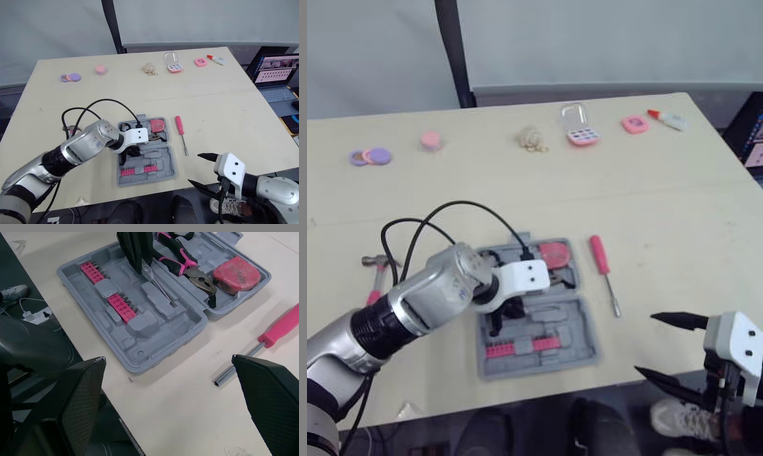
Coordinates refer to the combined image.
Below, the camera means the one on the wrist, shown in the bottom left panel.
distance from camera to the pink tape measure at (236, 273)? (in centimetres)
26.6 cm

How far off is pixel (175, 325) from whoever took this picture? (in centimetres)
24.0 cm

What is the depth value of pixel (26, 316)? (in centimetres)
109.2 cm

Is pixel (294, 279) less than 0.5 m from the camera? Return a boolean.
true

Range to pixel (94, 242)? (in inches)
13.0 in

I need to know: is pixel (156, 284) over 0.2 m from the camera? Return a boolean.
true

